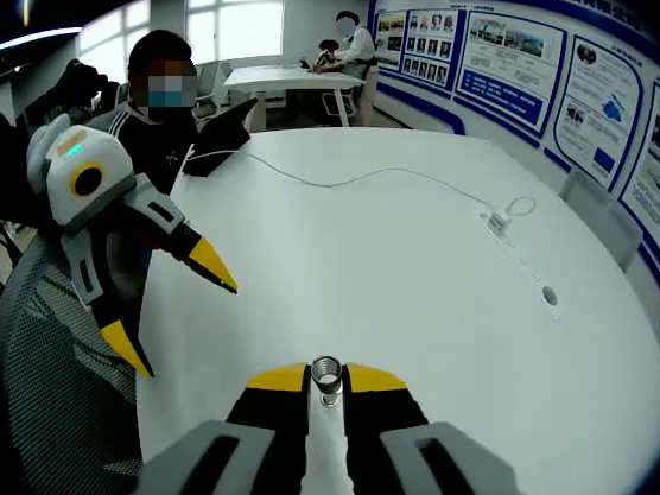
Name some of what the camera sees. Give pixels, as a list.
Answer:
- spring (323, 372)

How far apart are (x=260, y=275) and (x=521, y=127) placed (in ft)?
7.762

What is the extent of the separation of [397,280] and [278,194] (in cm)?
25.1

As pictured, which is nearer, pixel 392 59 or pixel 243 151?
pixel 243 151

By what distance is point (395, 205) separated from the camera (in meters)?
0.428

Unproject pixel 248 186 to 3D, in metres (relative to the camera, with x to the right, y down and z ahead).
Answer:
(-0.151, -0.113, 0.441)

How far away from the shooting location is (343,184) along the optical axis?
0.464 m

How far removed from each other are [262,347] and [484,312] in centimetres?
27.8

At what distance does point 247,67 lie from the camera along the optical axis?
3308 mm

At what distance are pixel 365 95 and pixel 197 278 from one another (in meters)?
2.504

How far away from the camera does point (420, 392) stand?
0.210 metres

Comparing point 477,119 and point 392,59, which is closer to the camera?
point 477,119

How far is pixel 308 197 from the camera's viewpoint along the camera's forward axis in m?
0.424

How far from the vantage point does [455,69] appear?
1.957 m

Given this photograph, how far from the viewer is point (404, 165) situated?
21.78 inches

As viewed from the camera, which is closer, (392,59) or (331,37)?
(392,59)

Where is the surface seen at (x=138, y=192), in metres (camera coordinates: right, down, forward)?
(-0.159, -0.045, 0.160)

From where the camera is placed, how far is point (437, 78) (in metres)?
2.268
